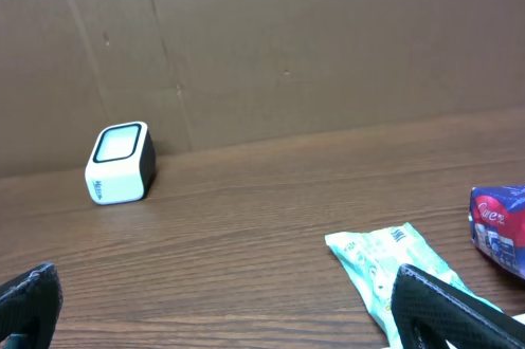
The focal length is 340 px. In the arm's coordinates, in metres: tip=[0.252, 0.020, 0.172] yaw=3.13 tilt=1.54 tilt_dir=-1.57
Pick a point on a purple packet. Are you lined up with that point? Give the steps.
Purple packet: at (524, 234)
Going straight down, the gripper lands: below the picture
Error right in the picture ≈ 0.181 m
Error up in the picture ≈ 0.112 m
Picture right, in the arm's axes = (cos(yaw), sin(yaw)) = (cos(3.13), sin(3.13)) = (-1.000, 0.012)
Picture up, in the arm's axes = (-sin(yaw), cos(yaw)) = (-0.012, -1.000)
Move = error right × picture right + error up × picture up = 0.181 × (-1.000, 0.012) + 0.112 × (-0.012, -1.000) = (-0.182, -0.110) m
Goal = tip + move = (0.252, 0.020) + (-0.182, -0.110) = (0.070, -0.090) m
Length of the move = √((-0.182)² + (-0.110)²) = 0.213 m
Lined up (within 0.02 m)? 0.213 ≥ 0.02, so no
